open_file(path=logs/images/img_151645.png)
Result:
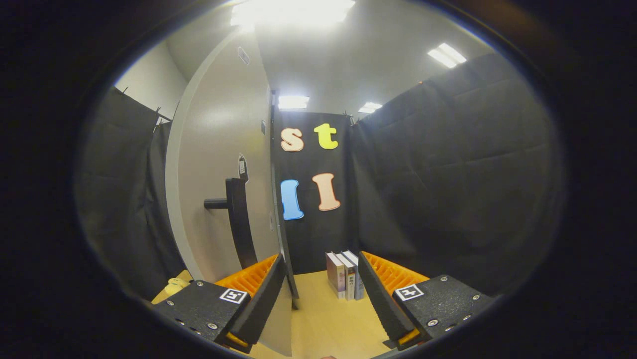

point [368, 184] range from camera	1.16 m
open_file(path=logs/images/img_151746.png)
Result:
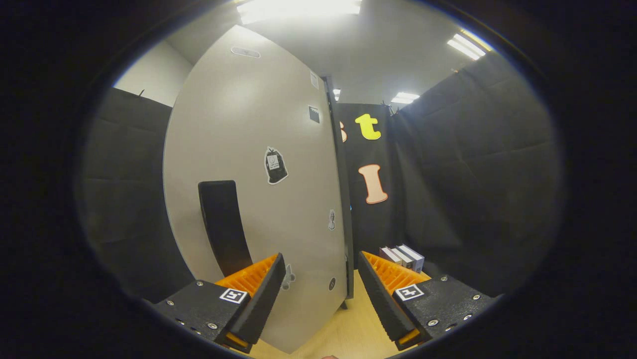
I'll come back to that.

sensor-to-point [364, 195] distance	1.14 m
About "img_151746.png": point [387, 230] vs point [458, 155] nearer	Point [458, 155]
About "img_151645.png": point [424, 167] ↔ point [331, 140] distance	0.77 m
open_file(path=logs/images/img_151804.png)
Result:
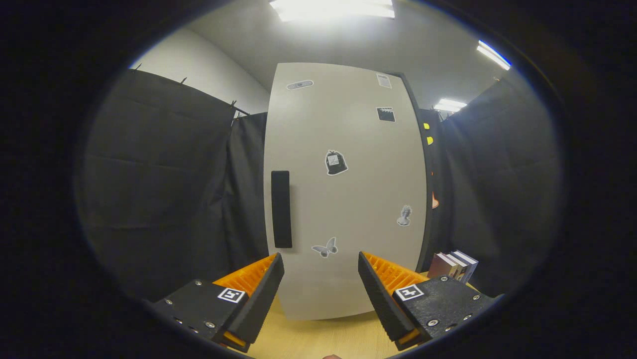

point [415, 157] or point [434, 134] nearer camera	Point [415, 157]
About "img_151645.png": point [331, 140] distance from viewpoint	1.25 m
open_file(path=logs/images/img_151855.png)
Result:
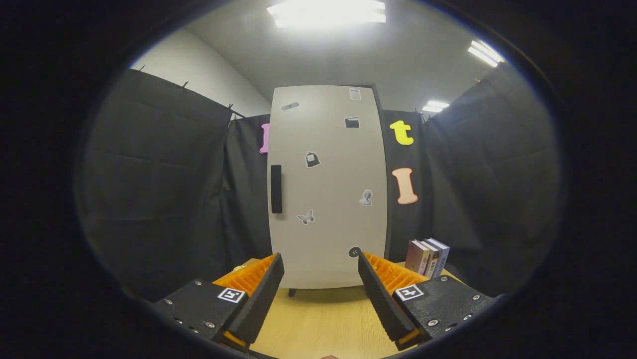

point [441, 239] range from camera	0.90 m
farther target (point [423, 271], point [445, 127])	Point [445, 127]
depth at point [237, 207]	1.00 m
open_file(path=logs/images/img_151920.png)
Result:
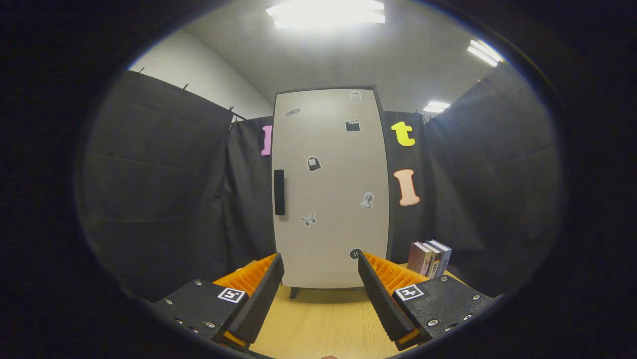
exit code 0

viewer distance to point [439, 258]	0.45 m
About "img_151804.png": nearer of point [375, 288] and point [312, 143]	Point [375, 288]
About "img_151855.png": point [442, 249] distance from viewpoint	0.44 m
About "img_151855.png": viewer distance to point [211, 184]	0.90 m
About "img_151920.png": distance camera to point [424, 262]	0.50 m
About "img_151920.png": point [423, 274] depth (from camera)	0.49 m
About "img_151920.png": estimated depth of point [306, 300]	0.49 m
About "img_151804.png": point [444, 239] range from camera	0.85 m
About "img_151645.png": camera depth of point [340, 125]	1.28 m
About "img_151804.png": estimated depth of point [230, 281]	0.07 m
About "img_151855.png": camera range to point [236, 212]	1.00 m
